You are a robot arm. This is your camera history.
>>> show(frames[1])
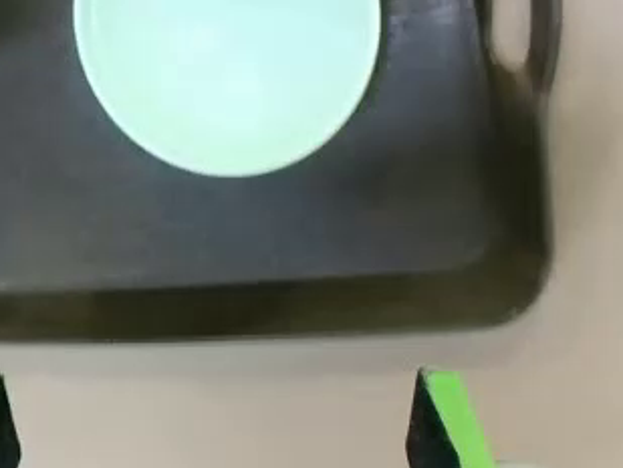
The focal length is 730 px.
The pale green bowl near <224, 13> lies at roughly 29 centimetres from the camera.
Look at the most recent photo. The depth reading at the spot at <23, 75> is 33 centimetres.
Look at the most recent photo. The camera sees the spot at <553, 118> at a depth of 30 centimetres.
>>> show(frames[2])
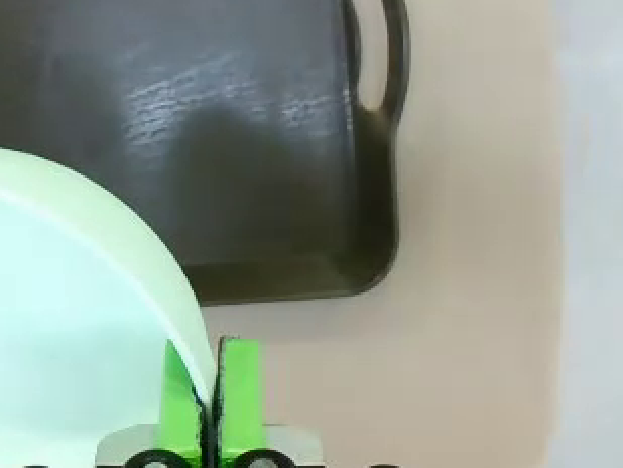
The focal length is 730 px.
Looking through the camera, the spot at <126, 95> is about 42 centimetres away.
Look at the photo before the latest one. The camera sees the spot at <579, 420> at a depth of 34 centimetres.
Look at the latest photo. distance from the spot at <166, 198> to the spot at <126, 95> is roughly 7 centimetres
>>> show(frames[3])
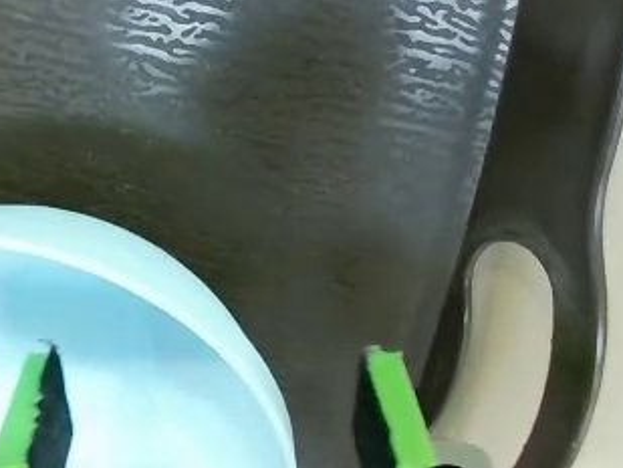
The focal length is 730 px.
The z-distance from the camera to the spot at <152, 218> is 17 centimetres.
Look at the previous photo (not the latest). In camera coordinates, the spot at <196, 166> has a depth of 43 centimetres.
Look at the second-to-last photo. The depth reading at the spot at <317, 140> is 42 centimetres.
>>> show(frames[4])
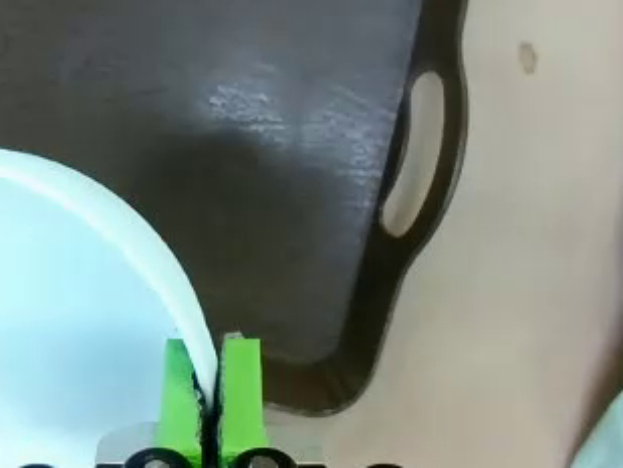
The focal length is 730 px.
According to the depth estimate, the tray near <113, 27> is 37 centimetres from the camera.
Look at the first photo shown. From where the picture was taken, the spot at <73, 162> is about 34 centimetres away.
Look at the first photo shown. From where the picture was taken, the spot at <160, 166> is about 33 centimetres away.
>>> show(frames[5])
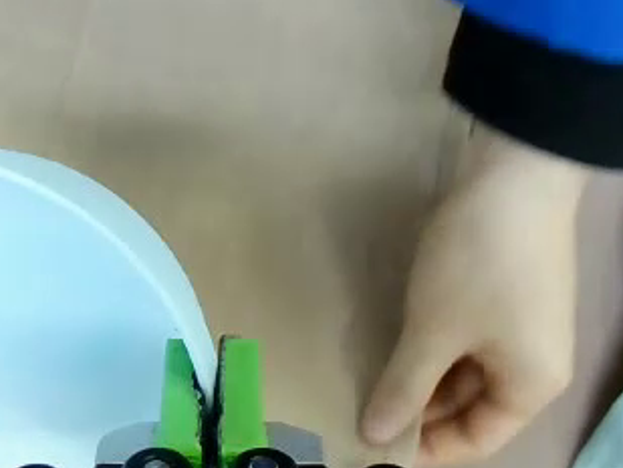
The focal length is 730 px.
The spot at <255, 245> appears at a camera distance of 38 centimetres.
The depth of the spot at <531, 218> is 26 centimetres.
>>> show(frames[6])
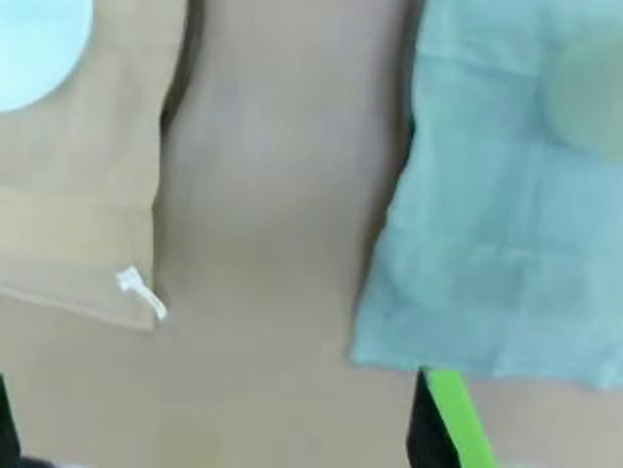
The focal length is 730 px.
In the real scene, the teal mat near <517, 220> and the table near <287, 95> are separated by 16 centimetres, point to point.
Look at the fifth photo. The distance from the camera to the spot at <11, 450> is 18 centimetres.
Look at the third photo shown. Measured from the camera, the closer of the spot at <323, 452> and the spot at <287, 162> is the spot at <287, 162>.
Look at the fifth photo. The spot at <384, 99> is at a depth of 38 centimetres.
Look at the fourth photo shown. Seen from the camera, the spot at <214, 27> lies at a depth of 37 centimetres.
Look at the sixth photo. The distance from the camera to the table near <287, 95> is 44 centimetres.
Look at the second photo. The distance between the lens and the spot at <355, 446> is 47 centimetres.
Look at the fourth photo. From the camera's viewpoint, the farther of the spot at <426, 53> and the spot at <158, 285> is the spot at <426, 53>.
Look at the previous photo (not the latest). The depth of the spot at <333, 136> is 38 centimetres.
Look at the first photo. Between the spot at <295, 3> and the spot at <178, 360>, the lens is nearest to the spot at <295, 3>.
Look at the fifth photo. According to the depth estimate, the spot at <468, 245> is 27 centimetres from the camera.
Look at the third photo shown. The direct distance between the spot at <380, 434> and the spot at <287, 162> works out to 7 centimetres.
